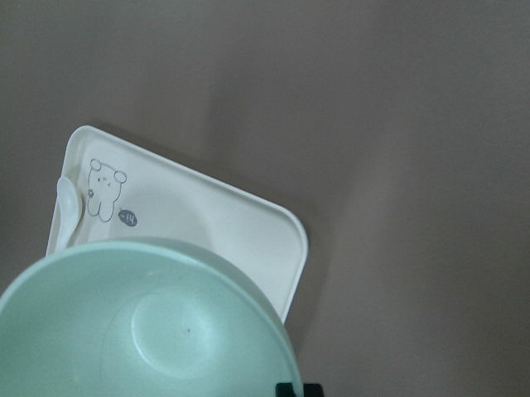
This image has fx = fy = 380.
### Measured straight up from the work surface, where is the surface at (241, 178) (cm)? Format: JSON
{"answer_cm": 0.0}

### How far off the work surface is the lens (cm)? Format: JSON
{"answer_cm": 29.0}

